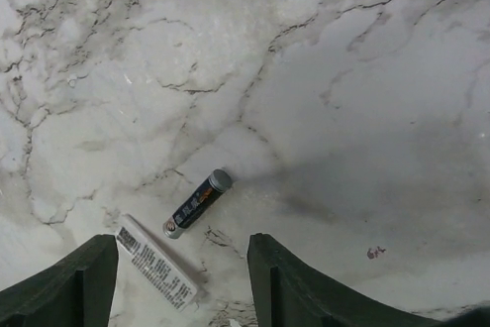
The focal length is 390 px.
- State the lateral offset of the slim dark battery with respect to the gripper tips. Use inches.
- right: 0.6 in
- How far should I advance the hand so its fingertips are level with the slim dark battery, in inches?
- 1.1 in
